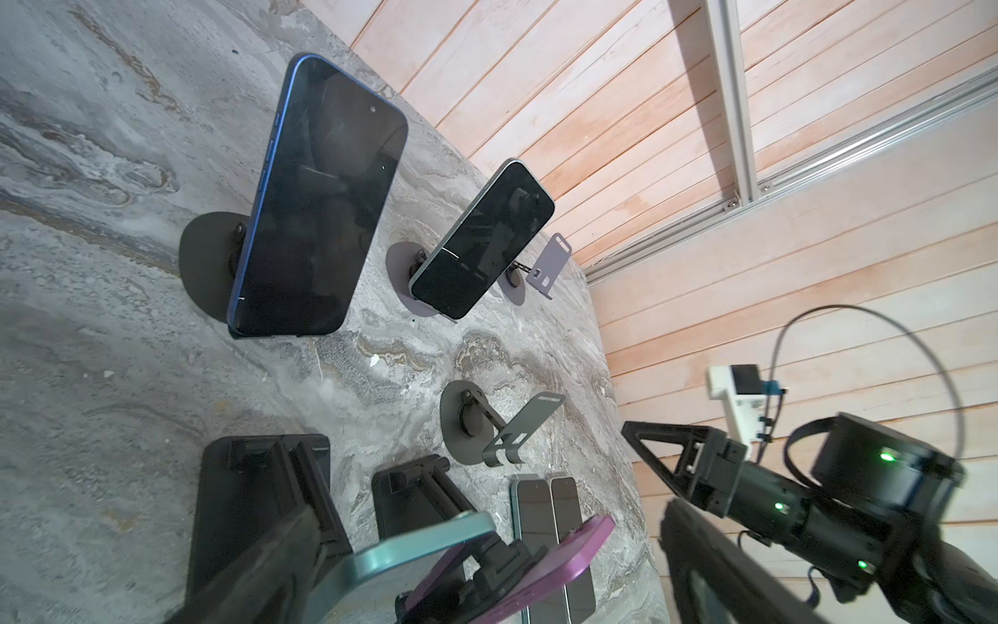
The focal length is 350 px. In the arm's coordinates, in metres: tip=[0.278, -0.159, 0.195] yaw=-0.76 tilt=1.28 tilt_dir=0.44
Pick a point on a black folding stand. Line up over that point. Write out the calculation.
Black folding stand: pixel (254, 486)
Where the gripper would land: (415, 528)
Error right in the image ≈ -0.006 m
Error up in the image ≈ 0.031 m
Image right, in the arm's axes = (cos(yaw), sin(yaw)) = (cos(-0.76), sin(-0.76)) = (0.725, -0.689)
Image up, in the arm's axes = (-sin(yaw), cos(yaw)) = (0.689, 0.725)
Move = error right × image right + error up × image up = -0.006 × (0.725, -0.689) + 0.031 × (0.689, 0.725) = (0.017, 0.027) m
Target = tip + move = (0.278, -0.159) + (0.017, 0.027) = (0.295, -0.132) m
Distance to move = √(0.017² + 0.027²) = 0.032 m
Lined up already (within 0.02 m)? 0.032 ≥ 0.02, so no
